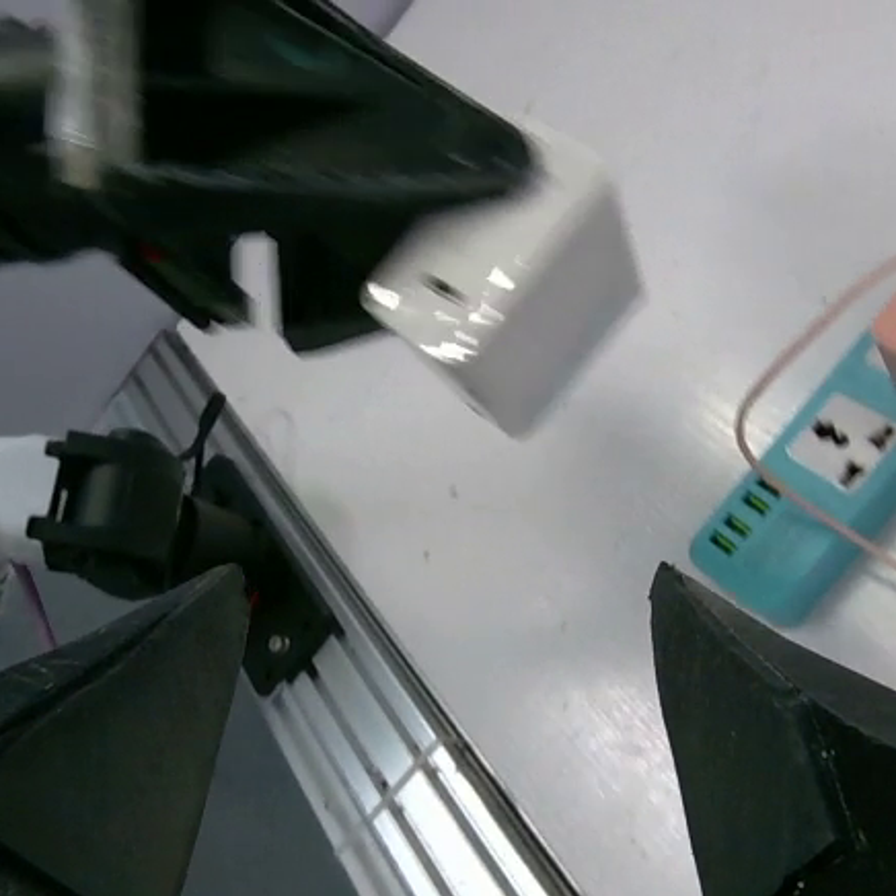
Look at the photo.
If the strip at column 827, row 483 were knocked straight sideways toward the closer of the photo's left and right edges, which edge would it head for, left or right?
right
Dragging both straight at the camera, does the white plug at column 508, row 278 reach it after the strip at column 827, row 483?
no
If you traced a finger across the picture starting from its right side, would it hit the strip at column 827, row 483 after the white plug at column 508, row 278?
no
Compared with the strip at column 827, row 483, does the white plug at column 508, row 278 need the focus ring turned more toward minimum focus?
yes
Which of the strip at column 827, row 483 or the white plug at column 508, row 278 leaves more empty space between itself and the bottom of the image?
the white plug
